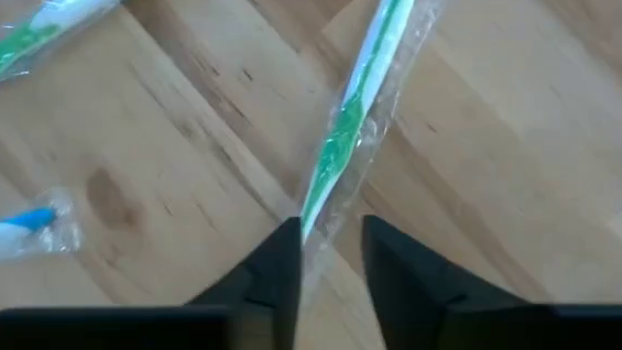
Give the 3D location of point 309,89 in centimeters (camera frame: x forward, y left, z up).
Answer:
(15.2, 0.1, 3.7)

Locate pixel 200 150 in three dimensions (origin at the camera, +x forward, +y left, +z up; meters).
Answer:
(0.156, 0.049, 0.011)

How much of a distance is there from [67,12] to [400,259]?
0.598 ft

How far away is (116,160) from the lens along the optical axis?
16.0cm

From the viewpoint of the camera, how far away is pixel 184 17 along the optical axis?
159mm

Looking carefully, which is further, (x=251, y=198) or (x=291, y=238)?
(x=251, y=198)

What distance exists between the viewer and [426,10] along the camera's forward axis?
0.486 ft

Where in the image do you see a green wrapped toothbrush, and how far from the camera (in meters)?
[357, 112], 0.147 meters

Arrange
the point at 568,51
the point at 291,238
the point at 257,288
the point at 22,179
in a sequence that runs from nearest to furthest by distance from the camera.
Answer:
1. the point at 257,288
2. the point at 291,238
3. the point at 568,51
4. the point at 22,179

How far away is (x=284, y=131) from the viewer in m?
0.153

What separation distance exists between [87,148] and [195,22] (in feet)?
0.250

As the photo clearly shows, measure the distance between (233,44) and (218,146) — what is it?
0.046 meters

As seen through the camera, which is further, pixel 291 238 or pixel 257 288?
pixel 291 238

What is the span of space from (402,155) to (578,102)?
0.072m

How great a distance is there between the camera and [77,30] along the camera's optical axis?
6.44 inches

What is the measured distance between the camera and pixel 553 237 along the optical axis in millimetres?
141

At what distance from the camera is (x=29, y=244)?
162mm

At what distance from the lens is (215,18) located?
0.516ft
